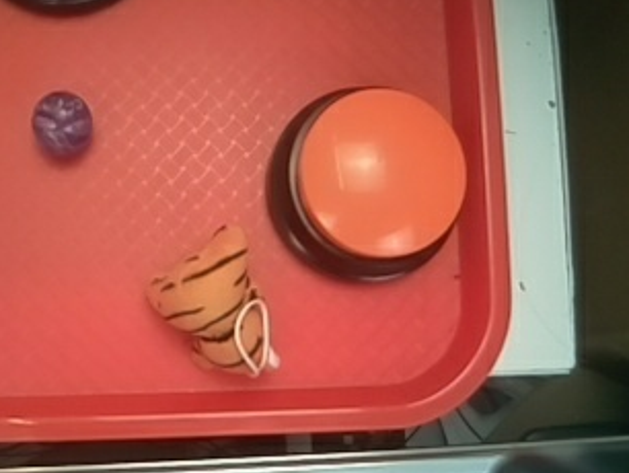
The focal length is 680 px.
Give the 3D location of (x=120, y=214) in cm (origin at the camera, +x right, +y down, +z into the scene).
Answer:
(-8.8, -1.1, 30.6)

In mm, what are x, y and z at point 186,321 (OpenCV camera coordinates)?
(-52, 34, 273)

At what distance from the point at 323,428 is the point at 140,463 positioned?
0.082 metres

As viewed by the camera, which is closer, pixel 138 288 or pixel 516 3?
pixel 138 288

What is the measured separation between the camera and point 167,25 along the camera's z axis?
0.326 metres

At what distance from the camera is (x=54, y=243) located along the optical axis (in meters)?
0.298

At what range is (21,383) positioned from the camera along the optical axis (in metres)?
0.284

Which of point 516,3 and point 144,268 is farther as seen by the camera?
point 516,3

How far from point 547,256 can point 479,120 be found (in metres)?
0.074

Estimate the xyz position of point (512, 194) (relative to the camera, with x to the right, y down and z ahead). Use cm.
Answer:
(9.7, -2.0, 35.1)

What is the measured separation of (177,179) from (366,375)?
12.6 centimetres

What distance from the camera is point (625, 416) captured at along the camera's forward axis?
1.131 feet

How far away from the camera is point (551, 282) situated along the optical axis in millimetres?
347

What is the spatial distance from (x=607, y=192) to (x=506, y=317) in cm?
8.5

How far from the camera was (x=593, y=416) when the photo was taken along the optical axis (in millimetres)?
341

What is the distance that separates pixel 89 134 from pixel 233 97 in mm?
71

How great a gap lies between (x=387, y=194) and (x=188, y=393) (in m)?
0.123

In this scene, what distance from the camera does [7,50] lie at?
309 millimetres

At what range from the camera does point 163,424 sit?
0.281 m

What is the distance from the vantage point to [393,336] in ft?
1.057

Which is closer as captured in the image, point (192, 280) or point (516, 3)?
point (192, 280)
